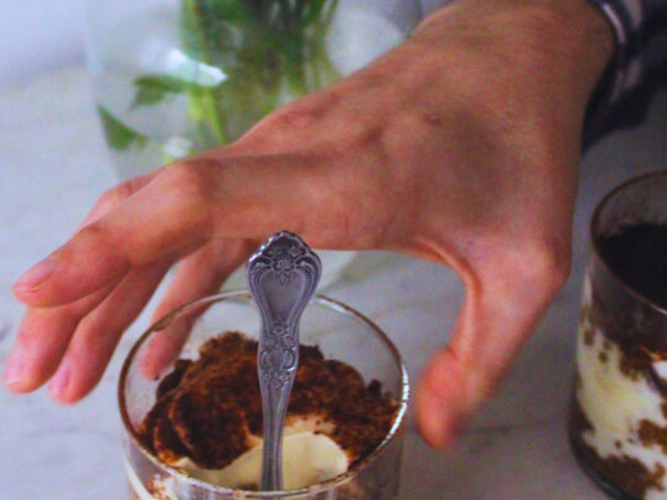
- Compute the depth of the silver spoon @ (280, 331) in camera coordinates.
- 566 mm
